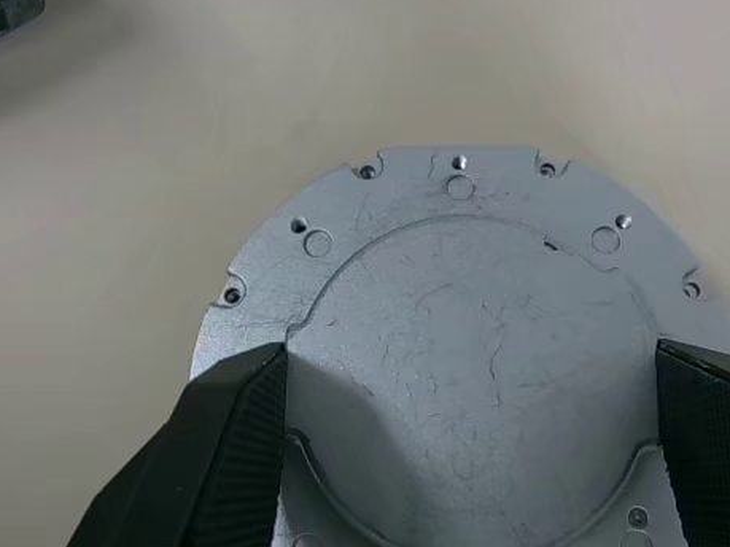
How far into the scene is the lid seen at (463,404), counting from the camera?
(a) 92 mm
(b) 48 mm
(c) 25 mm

a

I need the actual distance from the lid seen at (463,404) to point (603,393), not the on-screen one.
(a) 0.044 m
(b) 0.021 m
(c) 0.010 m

b

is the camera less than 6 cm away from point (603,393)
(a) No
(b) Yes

a

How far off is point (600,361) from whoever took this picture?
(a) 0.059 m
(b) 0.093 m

b

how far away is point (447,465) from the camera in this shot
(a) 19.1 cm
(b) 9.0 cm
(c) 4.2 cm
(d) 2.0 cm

b

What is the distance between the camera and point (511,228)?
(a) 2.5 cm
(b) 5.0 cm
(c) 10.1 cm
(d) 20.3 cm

c

